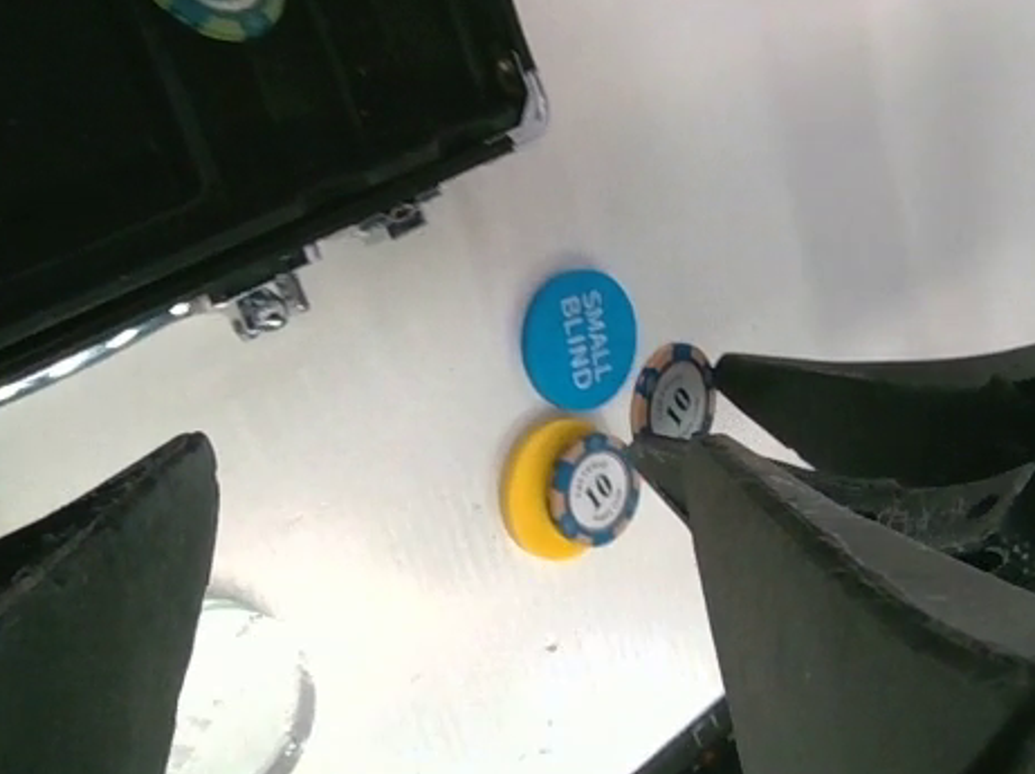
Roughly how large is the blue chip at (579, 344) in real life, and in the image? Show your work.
Physical size ≈ 4.9 cm
Endpoints: (579, 270), (579, 411)
Apparent size = 411 - 270 = 141 px
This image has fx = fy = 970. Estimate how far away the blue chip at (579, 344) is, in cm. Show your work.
Distance = focal length · physical size / apparent size = 970 · 4.9 / 141 = 33.7 cm
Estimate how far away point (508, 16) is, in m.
0.273
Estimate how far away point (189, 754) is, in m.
0.267
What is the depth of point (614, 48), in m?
0.348
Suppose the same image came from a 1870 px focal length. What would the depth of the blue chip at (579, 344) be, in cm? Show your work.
Distance = focal length · physical size / apparent size = 1870 · 4.9 / 141 = 65.0 cm
